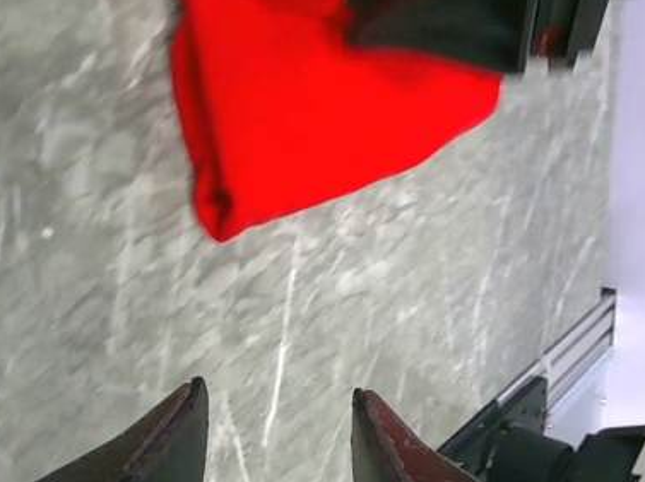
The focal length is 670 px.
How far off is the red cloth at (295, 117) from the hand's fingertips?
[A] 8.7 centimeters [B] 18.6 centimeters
B

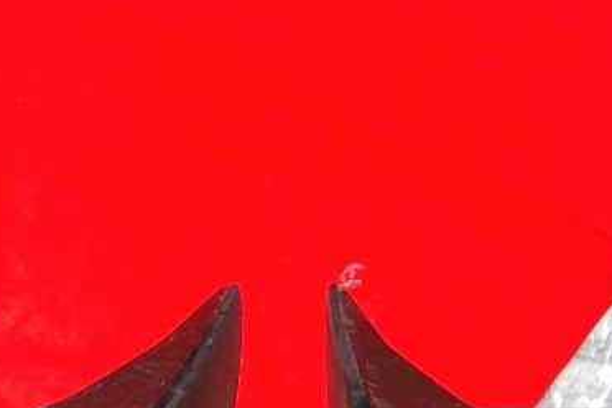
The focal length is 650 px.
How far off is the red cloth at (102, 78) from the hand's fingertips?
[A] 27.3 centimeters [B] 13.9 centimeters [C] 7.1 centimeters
B

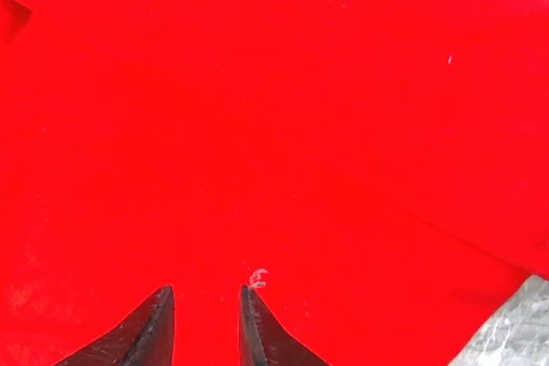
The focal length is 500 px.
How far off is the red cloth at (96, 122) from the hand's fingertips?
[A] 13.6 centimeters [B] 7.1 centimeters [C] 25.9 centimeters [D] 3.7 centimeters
A

